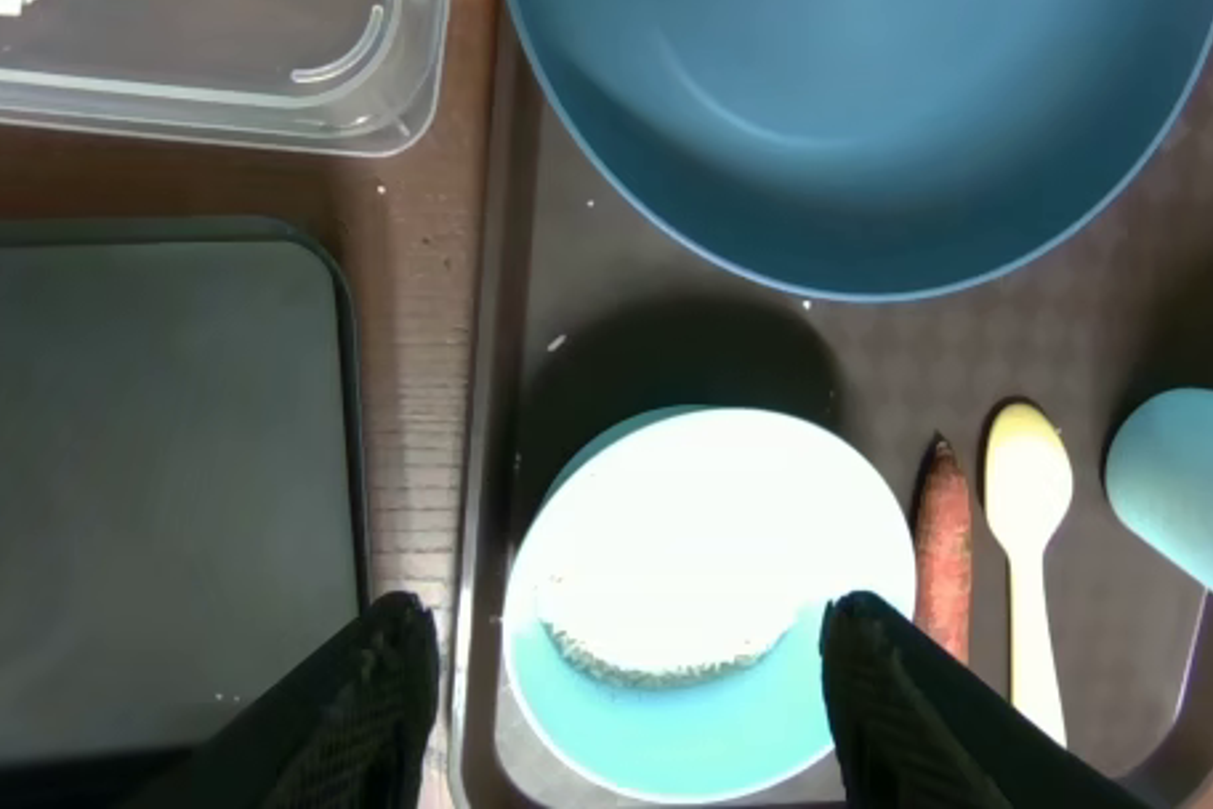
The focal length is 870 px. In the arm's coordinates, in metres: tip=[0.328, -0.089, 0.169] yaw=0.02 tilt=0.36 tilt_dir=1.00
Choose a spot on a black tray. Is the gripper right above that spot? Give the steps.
Black tray: at (1182, 299)
Spot straight below the gripper: (502, 354)
Error right in the picture ≈ 0.241 m
Error up in the picture ≈ 0.014 m
Picture right, in the arm's axes = (cos(yaw), sin(yaw)) = (cos(0.02), sin(0.02)) = (1.000, 0.020)
Picture up, in the arm's axes = (-sin(yaw), cos(yaw)) = (-0.020, 1.000)
Move = error right × picture right + error up × picture up = 0.241 × (1.000, 0.020) + 0.014 × (-0.020, 1.000) = (0.241, 0.019) m
New position = tip + move = (0.328, -0.089) + (0.241, 0.019) = (0.569, -0.070) m
Length of the move = √(0.241² + 0.019²) = 0.242 m
Lined up (within 0.02 m)? 0.242 ≥ 0.02, so no
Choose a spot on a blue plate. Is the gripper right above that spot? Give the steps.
Blue plate: at (868, 41)
Spot straight below the gripper: (502, 354)
Error right in the picture ≈ 0.113 m
Error up in the picture ≈ 0.097 m
Picture right, in the arm's axes = (cos(yaw), sin(yaw)) = (cos(0.02), sin(0.02)) = (1.000, 0.020)
Picture up, in the arm's axes = (-sin(yaw), cos(yaw)) = (-0.020, 1.000)
Move = error right × picture right + error up × picture up = 0.113 × (1.000, 0.020) + 0.097 × (-0.020, 1.000) = (0.111, 0.099) m
New position = tip + move = (0.328, -0.089) + (0.111, 0.099) = (0.439, 0.010) m
Length of the move = √(0.111² + 0.099²) = 0.149 m
Lined up (within 0.02 m)? 0.149 ≥ 0.02, so no
